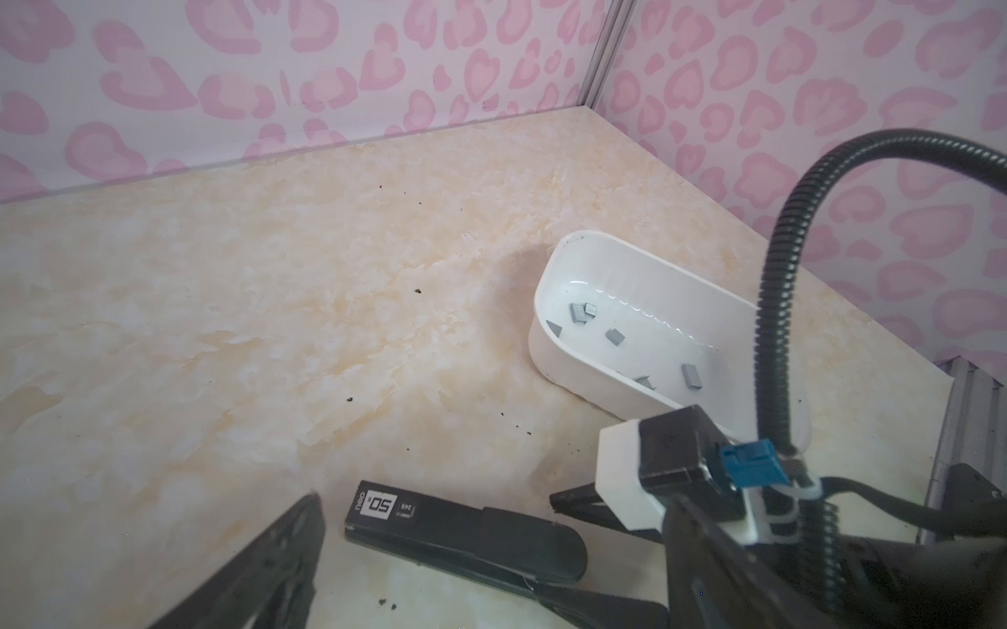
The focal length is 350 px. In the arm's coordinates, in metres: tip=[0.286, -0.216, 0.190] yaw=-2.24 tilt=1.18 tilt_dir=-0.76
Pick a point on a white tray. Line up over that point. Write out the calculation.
White tray: at (679, 320)
Spot straight below the gripper: (430, 585)
Gap right in the image: about 0.260 m
Gap up in the image: about 0.230 m
Image right, in the arm's axes = (cos(yaw), sin(yaw)) = (cos(-2.24), sin(-2.24)) = (-0.620, -0.784)
Image up, in the arm's axes = (-sin(yaw), cos(yaw)) = (0.784, -0.620)
Move = gap right * image right + gap up * image up = 0.260 * (-0.620, -0.784) + 0.230 * (0.784, -0.620) = (0.019, -0.346) m
Target = tip + move = (0.286, -0.216) + (0.019, -0.346) = (0.305, -0.562) m
Distance to move = sqrt(0.019^2 + (-0.346)^2) = 0.347 m
Lined up before moving (within 0.02 m)? 0.347 >= 0.02, so no
